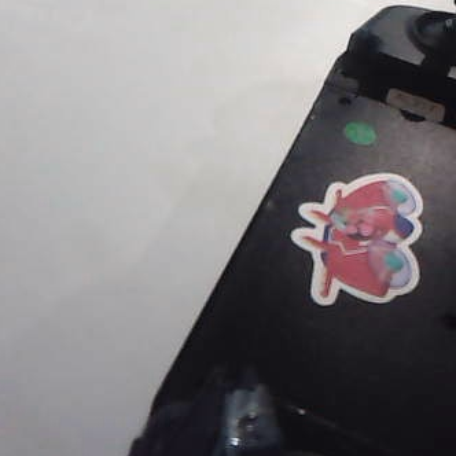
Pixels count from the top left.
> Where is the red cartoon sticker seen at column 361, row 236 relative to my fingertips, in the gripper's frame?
Right by 1.1 in / down by 0.9 in / forward by 2.7 in
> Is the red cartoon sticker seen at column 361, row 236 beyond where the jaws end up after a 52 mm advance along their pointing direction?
Yes
